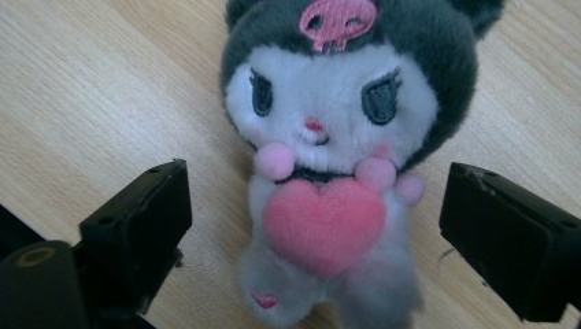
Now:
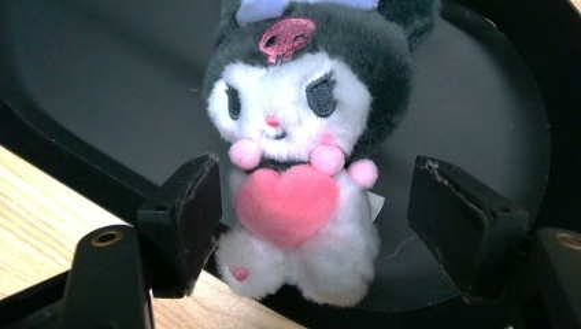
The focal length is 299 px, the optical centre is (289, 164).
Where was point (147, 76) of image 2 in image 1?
out of view
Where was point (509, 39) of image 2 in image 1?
out of view
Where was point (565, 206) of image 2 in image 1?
out of view
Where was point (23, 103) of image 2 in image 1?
out of view
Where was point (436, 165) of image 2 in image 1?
on the gripper
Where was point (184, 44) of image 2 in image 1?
out of view
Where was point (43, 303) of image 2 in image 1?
on the gripper
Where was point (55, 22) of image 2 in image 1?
out of view
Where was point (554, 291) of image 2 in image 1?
on the gripper
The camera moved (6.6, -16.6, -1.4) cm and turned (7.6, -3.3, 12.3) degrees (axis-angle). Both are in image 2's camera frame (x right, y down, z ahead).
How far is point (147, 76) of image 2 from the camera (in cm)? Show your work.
Match in image 1: out of view, so can't triangulate
Depth ≈ 14.4 cm
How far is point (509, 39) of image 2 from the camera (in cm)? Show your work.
Match in image 1: out of view, so can't triangulate
Depth ≈ 13.1 cm
